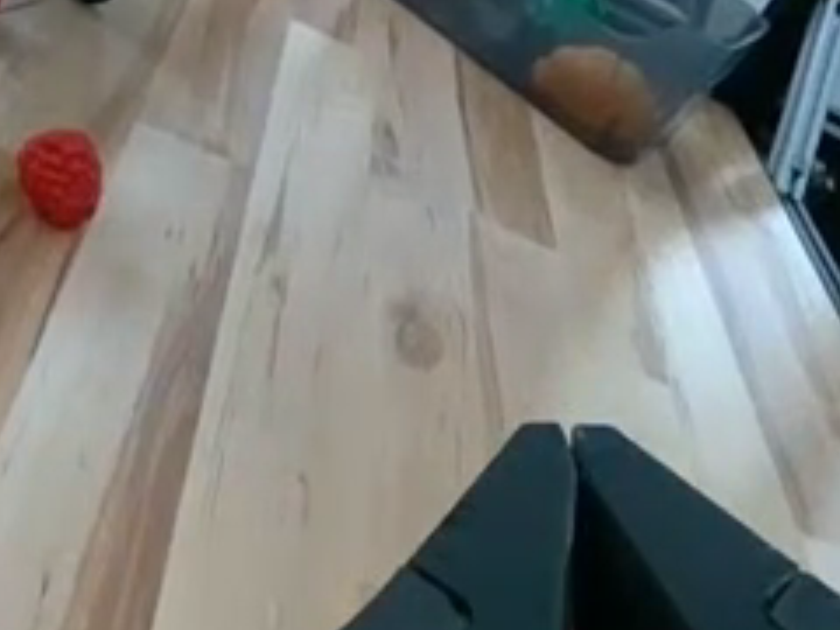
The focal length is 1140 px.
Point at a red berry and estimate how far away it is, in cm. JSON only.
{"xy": [61, 166], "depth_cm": 32.2}
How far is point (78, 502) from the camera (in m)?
0.258
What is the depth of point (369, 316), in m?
0.375
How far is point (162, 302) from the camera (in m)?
0.326
